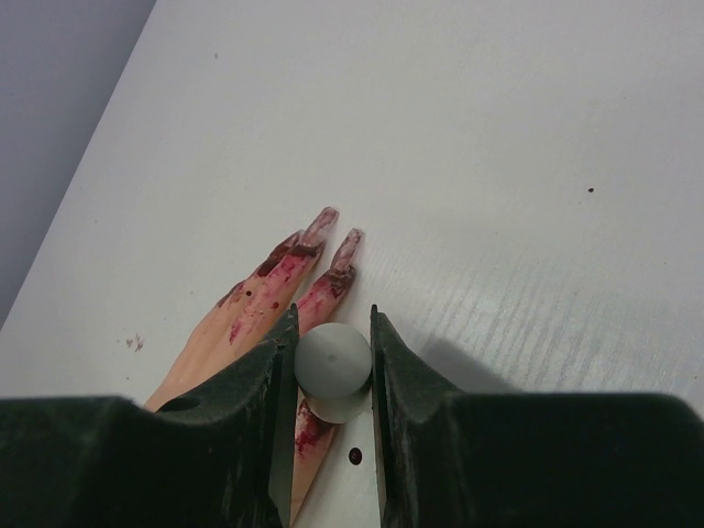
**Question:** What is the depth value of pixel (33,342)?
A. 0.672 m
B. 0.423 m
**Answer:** B

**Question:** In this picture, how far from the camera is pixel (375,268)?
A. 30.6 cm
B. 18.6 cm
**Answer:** B

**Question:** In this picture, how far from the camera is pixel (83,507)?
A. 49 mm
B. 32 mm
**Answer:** B

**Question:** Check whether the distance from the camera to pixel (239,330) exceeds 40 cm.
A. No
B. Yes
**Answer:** A

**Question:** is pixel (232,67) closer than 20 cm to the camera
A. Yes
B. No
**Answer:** B

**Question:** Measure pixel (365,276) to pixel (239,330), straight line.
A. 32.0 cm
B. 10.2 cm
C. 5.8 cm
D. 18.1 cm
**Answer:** C

